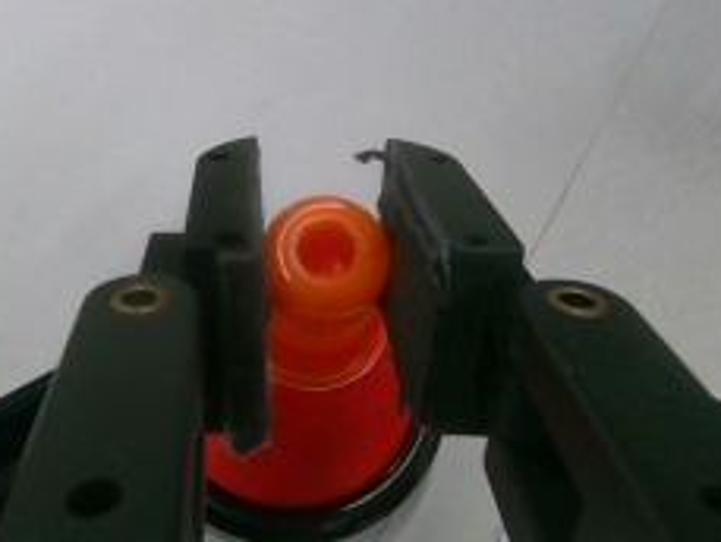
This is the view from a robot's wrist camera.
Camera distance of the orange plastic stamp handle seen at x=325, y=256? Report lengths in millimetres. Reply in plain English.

Estimated at 101 millimetres.

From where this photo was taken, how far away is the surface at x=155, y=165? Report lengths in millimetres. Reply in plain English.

The depth is 179 millimetres.

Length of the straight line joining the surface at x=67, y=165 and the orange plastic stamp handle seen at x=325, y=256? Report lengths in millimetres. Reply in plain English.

About 106 millimetres.

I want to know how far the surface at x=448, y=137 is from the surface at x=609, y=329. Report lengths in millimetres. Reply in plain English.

It's about 139 millimetres.

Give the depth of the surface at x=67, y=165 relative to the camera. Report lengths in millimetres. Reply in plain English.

Roughly 174 millimetres.

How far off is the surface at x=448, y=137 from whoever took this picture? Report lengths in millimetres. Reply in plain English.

That's 204 millimetres.

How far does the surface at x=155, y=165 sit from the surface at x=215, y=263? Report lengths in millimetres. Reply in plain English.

They're about 116 millimetres apart.

